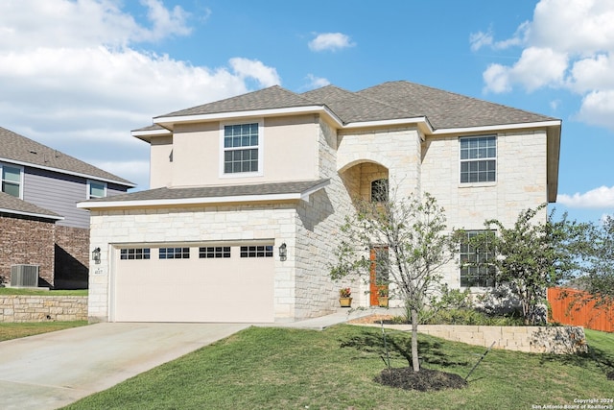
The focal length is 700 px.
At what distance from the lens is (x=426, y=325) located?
17.8 m

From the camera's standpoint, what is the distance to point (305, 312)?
19.5 meters

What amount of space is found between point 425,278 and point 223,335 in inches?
236

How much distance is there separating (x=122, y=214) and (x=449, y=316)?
9.84 m

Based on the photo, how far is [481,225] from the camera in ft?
74.4

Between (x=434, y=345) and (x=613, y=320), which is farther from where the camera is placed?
(x=613, y=320)

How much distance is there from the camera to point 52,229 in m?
28.8

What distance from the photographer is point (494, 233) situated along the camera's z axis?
65.5ft

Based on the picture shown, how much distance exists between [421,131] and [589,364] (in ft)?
30.8

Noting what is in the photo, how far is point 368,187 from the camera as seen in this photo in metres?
24.9

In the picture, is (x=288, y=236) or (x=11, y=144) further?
(x=11, y=144)

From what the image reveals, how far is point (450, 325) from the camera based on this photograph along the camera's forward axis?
18.0 metres

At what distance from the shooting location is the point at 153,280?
20.3m

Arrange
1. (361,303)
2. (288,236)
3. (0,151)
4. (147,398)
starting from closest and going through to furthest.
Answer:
(147,398), (288,236), (361,303), (0,151)

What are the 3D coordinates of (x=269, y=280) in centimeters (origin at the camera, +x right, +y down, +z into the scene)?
(-104, 207, 1909)

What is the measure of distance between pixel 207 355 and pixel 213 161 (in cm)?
866

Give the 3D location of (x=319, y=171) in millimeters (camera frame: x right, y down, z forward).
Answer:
(390, -1010, 21031)

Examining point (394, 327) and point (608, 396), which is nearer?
point (608, 396)

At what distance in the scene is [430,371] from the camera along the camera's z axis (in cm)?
1287

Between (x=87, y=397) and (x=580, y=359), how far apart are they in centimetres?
1151

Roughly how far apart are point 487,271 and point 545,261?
1977mm

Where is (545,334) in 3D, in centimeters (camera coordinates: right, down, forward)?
(594, 323, 1741)

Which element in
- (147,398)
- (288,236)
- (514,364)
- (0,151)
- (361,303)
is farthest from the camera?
(0,151)
